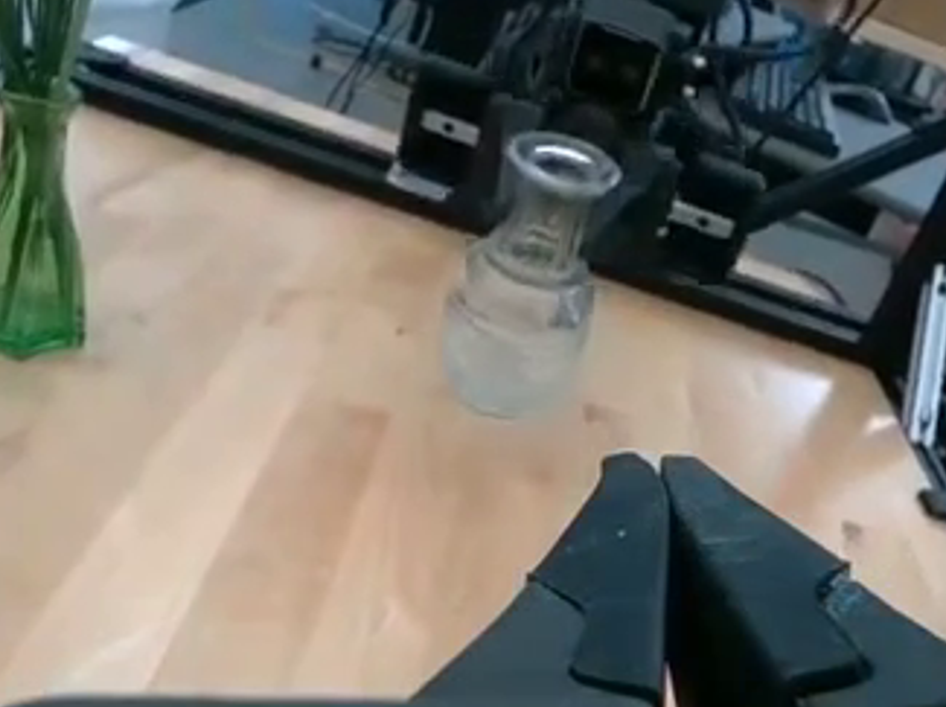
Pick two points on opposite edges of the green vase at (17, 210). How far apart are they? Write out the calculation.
Physical span ≈ 12.5 cm
Opposite edges: (17, 94), (17, 356)
Span in the image = 356 - 94 = 262 px
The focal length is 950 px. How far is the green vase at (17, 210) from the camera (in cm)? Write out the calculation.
Depth = focal length × physical span / span in the image = 950 × 12.5 / 262 = 45.3 cm
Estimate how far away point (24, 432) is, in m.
0.414
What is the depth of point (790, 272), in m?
0.937
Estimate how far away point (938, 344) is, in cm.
75.8
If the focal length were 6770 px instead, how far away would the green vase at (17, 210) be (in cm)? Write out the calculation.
Depth = focal length × physical span / span in the image = 6770 × 12.5 / 262 = 323.0 cm
